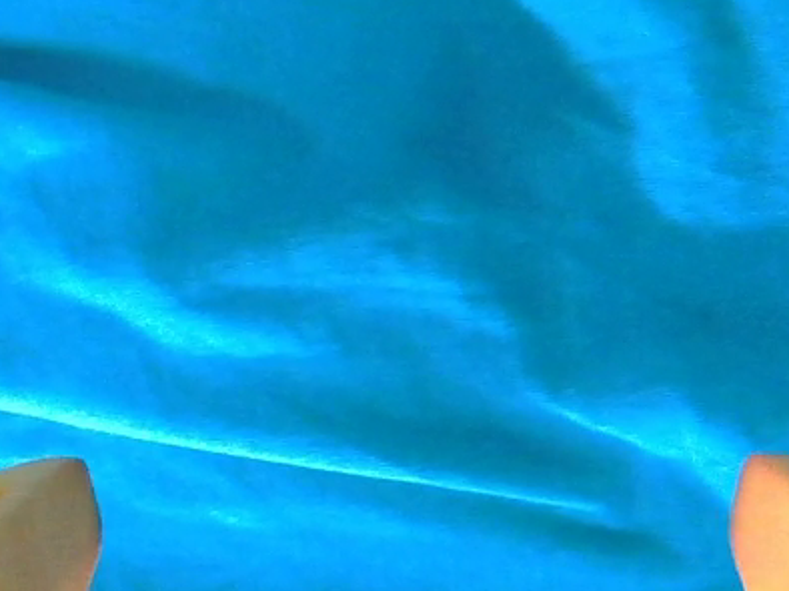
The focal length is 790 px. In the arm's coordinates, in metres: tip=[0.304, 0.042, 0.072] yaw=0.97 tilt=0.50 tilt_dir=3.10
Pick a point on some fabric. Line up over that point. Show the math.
Fabric: at (409, 199)
Spot straight below the gripper: (502, 368)
Gap right in the image ≈ -0.019 m
Gap up in the image ≈ 0.034 m
Image right, in the arm's axes = (cos(yaw), sin(yaw)) = (cos(0.97), sin(0.97)) = (0.565, 0.825)
Image up, in the arm's axes = (-sin(yaw), cos(yaw)) = (-0.825, 0.565)
Move = gap right × image right + gap up × image up = -0.019 × (0.565, 0.825) + 0.034 × (-0.825, 0.565) = (-0.039, 0.004) m
Goal = tip + move = (0.304, 0.042) + (-0.039, 0.004) = (0.265, 0.046) m
Distance to move = √((-0.039)² + 0.004²) = 0.039 m
Lined up before moving (within 0.02 m)? 0.039 ≥ 0.02, so no
